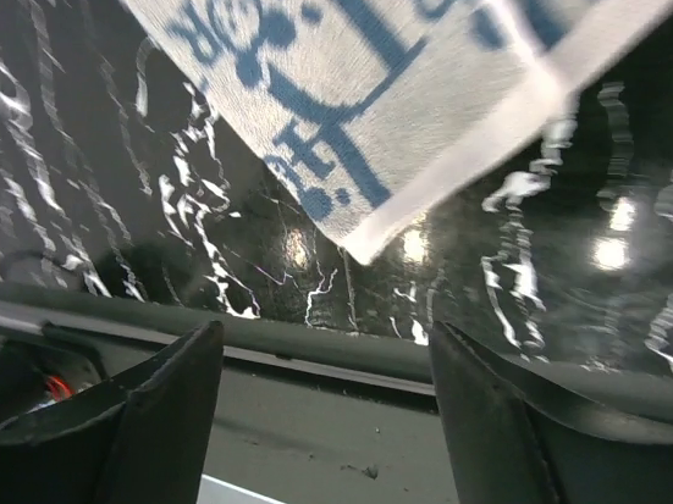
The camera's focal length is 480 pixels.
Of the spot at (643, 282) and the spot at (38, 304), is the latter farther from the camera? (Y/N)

Y.

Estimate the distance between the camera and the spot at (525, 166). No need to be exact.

17 cm.

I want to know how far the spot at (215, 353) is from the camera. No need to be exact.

14 cm.

